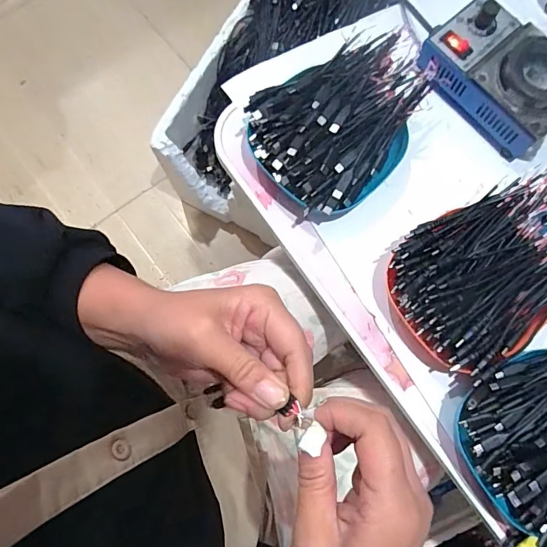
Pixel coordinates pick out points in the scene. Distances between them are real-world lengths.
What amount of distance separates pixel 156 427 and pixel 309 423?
108 mm

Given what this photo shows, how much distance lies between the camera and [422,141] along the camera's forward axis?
45.4cm

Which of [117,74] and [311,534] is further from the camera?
[117,74]

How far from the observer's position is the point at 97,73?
1.09 m

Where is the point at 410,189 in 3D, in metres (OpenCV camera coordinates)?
(0.140, -0.083, 0.438)

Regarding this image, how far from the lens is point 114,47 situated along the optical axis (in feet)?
3.67

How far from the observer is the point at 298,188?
1.307 ft

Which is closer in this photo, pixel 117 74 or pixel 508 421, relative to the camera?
pixel 508 421

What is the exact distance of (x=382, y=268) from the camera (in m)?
0.41

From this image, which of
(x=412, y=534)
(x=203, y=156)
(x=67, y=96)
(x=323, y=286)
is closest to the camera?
(x=412, y=534)

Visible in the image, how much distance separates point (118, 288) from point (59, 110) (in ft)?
3.20

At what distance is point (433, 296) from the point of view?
35.4cm

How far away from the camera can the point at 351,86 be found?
1.339 ft

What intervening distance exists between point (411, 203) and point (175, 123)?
0.51 m

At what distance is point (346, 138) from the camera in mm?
402

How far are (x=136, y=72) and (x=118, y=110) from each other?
119mm

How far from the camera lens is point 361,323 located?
0.40m

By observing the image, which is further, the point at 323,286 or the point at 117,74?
the point at 117,74

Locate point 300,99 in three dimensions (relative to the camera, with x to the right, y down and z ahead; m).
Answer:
(0.025, -0.153, 0.395)

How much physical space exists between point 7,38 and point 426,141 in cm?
118.5

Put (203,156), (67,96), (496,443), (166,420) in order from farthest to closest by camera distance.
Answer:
1. (67,96)
2. (203,156)
3. (496,443)
4. (166,420)

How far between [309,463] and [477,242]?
256 millimetres

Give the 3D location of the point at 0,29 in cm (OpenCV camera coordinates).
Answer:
(-70.2, -61.9, 117.3)
